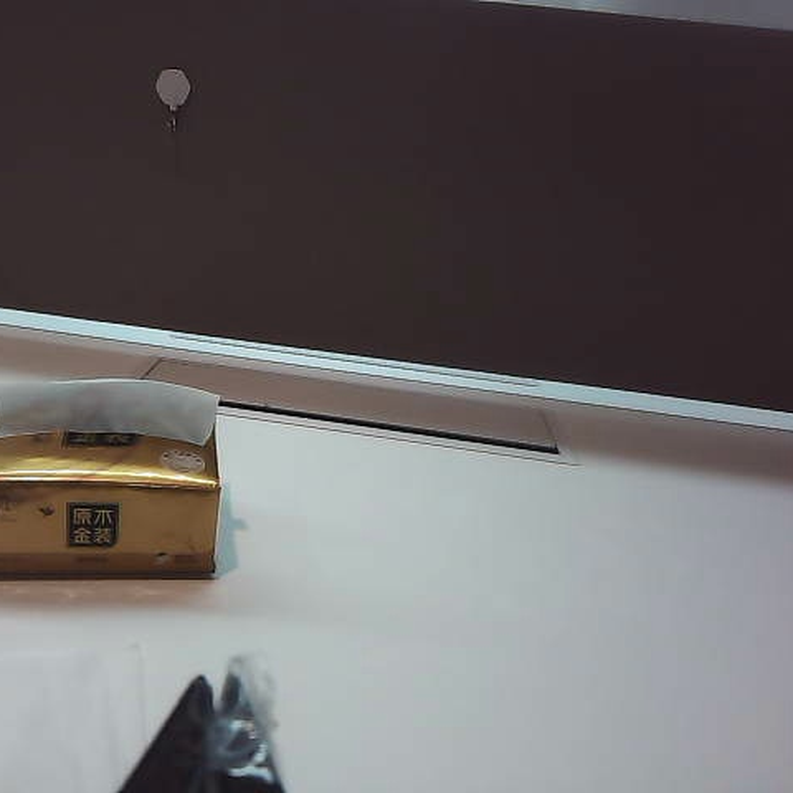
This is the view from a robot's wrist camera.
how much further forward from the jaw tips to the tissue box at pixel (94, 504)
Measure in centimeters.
24 centimeters
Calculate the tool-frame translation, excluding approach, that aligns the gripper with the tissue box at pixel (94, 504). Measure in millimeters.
99 millimeters to the left, then 175 millimeters down
